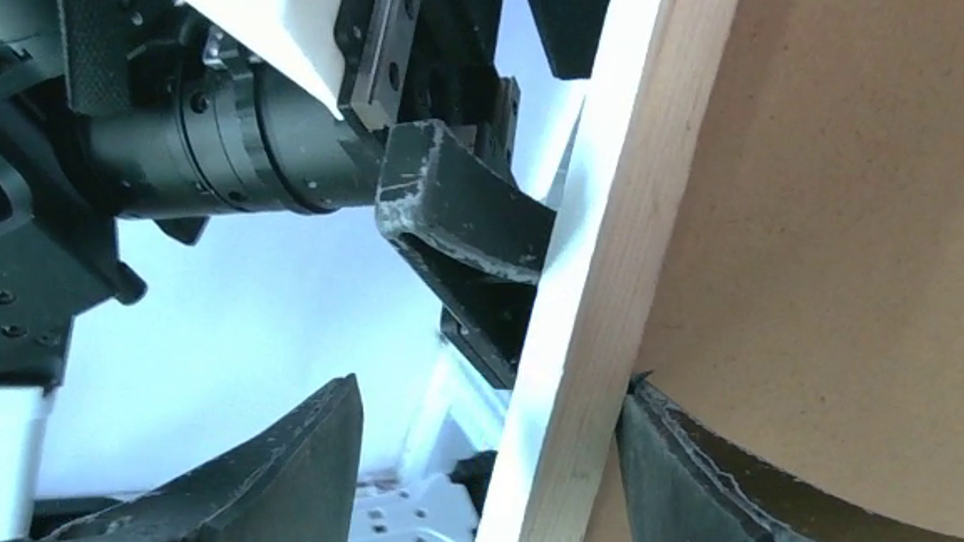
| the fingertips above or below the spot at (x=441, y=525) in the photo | above |
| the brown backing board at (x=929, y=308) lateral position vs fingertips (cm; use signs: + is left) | -10 |
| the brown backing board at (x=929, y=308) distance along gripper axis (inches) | 1 |
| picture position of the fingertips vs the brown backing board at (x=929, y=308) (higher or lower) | lower |
